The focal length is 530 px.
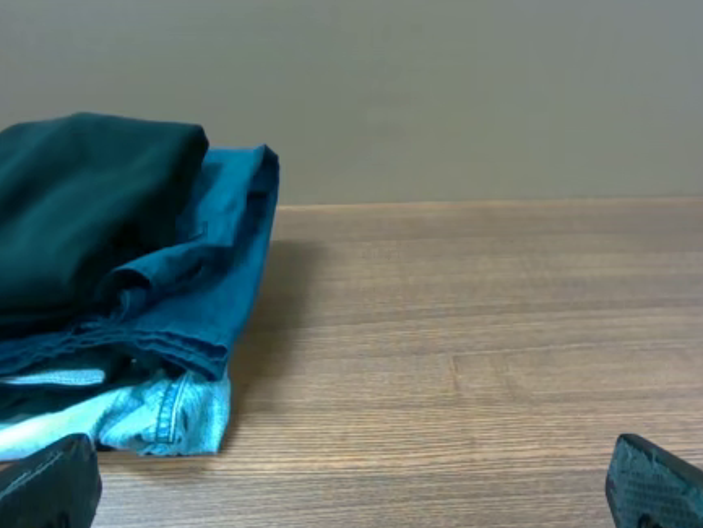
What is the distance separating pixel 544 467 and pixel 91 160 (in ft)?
1.16

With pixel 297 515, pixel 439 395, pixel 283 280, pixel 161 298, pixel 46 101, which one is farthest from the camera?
pixel 46 101

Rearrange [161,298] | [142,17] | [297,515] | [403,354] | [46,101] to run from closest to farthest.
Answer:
[297,515] → [161,298] → [403,354] → [142,17] → [46,101]

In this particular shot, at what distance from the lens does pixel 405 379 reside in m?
0.36

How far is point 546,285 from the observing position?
452 mm

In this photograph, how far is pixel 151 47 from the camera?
529 mm

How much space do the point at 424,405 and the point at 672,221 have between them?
0.39m

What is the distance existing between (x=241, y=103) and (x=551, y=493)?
0.46 metres

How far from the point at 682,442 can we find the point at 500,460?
109mm

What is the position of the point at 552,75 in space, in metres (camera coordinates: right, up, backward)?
(0.207, 0.193, -0.541)

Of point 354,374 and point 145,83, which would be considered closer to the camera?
point 354,374

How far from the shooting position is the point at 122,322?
30.0 centimetres

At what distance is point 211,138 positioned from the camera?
579mm

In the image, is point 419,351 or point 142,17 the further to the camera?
point 142,17

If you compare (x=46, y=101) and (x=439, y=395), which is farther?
(x=46, y=101)

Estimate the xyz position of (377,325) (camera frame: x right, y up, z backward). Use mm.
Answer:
(20, -48, -408)

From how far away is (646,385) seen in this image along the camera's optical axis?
343mm

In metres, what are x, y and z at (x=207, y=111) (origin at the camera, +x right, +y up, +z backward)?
(-0.153, 0.162, -0.564)

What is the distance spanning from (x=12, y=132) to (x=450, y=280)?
364 mm

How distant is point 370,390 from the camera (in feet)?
1.14

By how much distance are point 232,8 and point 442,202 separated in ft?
0.97

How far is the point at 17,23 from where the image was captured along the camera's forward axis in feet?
1.69

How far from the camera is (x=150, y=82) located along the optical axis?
1.797 ft
